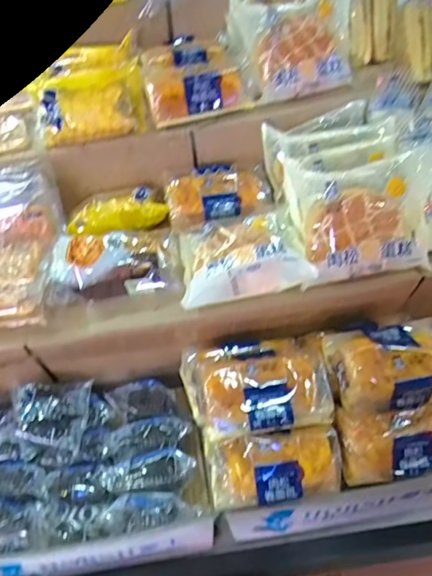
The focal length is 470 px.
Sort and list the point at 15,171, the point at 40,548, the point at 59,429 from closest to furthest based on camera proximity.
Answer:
the point at 40,548, the point at 59,429, the point at 15,171

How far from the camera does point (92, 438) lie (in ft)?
1.80

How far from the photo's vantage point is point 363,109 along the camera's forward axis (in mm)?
640

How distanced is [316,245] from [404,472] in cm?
25.3

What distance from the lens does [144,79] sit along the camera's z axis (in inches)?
25.68

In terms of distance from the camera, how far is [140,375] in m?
0.60

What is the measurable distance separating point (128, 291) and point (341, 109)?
36.7 centimetres

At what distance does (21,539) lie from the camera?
0.48 metres

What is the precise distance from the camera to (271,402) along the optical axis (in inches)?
18.74

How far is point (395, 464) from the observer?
47.3 cm

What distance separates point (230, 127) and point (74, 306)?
1.082 ft

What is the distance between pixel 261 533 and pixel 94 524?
0.19 meters

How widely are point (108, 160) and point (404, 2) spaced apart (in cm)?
43.6

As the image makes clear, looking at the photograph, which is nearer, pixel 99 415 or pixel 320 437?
pixel 320 437

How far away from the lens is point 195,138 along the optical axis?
2.098 feet

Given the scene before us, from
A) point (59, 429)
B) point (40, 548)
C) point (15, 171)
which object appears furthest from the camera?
point (15, 171)

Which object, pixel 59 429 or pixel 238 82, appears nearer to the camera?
pixel 59 429

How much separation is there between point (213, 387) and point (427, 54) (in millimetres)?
517

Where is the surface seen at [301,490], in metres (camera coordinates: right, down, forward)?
(0.085, 0.202, 0.460)

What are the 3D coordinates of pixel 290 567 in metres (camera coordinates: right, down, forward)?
(0.097, 0.361, 0.585)

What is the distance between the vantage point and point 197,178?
0.63 m

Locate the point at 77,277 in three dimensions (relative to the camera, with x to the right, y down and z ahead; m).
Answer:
(-0.149, -0.011, 0.508)

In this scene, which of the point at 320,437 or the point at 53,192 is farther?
the point at 53,192
